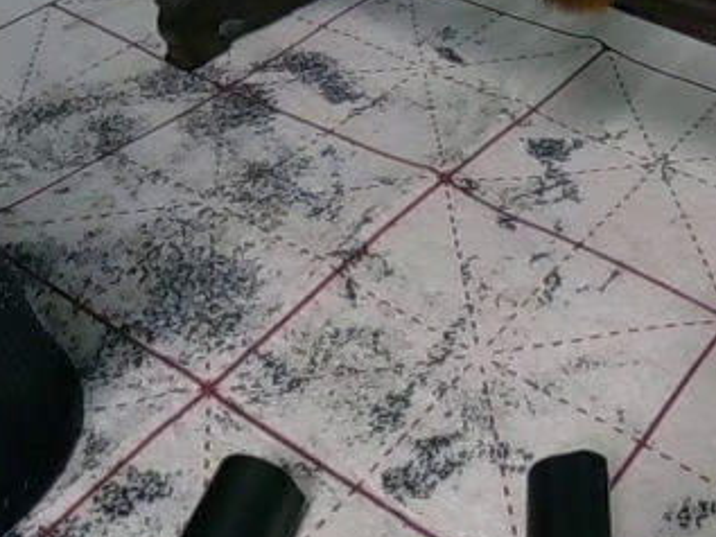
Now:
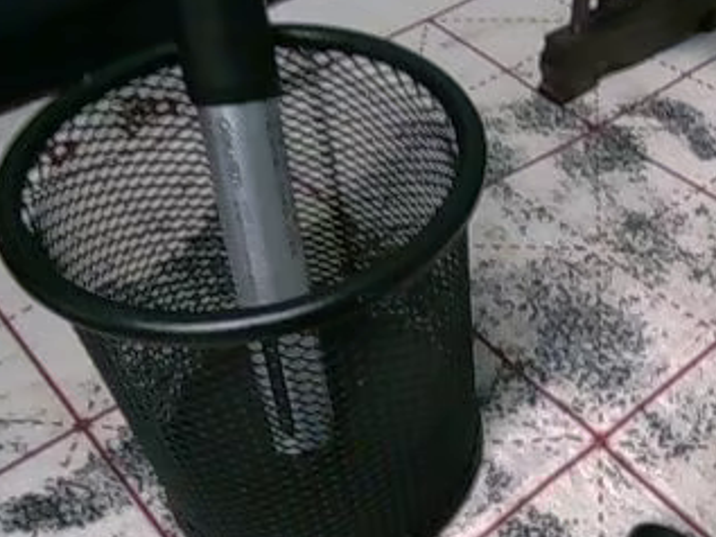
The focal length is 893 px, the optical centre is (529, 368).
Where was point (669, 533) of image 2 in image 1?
[257, 465]
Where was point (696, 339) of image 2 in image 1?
[312, 273]
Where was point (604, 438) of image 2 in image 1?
[213, 386]
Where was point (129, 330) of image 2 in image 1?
out of view
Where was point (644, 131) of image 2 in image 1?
[276, 85]
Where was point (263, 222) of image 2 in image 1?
out of view
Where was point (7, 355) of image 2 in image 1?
out of view
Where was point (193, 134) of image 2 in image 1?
out of view
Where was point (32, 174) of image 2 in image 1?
out of view
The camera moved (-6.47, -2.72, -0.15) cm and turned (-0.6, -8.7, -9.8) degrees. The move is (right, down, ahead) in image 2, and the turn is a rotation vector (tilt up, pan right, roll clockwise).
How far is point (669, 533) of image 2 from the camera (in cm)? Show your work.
Same point in image 1: (257, 465)
Lens distortion: small
Corrected for the turn = (257, 465) rotated by (0.6, 8.7, 9.8) degrees = (388, 418)
Shift in x = 388 − 669 = -281 px
Pixels from centre = 388 − 529 = -141 px
Depth = (focal length × move right − pixels from centre × move ahead) ÷ shift = (893 × (-6.47) − (-141) × (-0.15)) ÷ (-281) = (-5777.71 − 21.15) ÷ (-281) = -5798.86 ÷ (-281) = 20.6 cm
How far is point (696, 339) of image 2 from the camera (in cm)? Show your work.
Same point in image 1: (312, 273)
Lens distortion: small
Corrected for the turn = (312, 273) rotated by (0.6, 8.7, 9.8) degrees = (470, 243)
Shift in x = 470 − 696 = -226 px
Pixels from centre = 470 − 529 = -59 px
Depth = (focal length × move right − pixels from centre × move ahead) ÷ shift = (893 × (-6.47) − (-59) × (-0.15)) ÷ (-226) = (-5777.71 − 8.85) ÷ (-226) = -5786.56 ÷ (-226) = 25.6 cm
